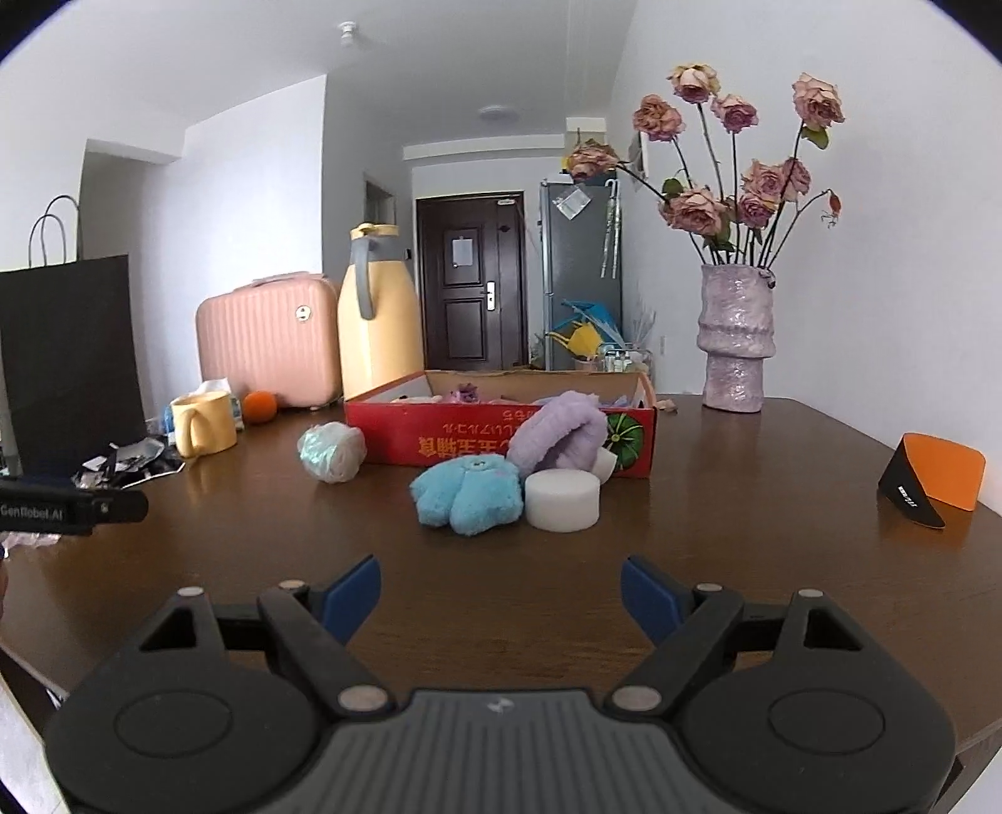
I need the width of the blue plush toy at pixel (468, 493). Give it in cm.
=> around 8.0 cm
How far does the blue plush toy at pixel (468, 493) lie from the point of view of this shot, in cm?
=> around 34.3 cm
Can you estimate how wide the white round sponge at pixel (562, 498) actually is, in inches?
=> around 2.2 in
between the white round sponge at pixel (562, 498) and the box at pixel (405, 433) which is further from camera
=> the box
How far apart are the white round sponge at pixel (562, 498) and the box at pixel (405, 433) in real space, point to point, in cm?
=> around 20.5 cm
